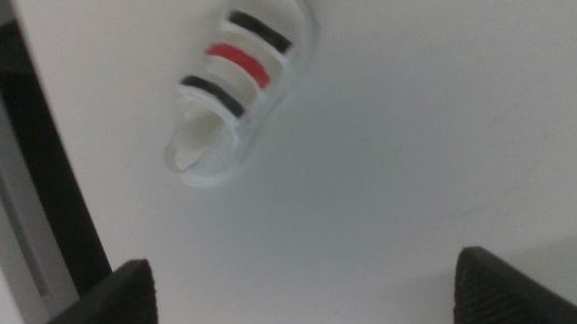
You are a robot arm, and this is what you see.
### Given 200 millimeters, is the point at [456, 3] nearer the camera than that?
no

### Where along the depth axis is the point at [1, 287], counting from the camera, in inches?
The point at [1, 287] sits about 13.3 inches away.

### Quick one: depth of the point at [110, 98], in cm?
Depth: 32.2 centimeters.

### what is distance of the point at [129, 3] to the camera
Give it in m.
Roughly 0.313 meters.

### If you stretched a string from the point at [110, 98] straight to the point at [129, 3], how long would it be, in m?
Close to 0.061 meters.

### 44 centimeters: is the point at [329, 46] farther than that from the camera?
no

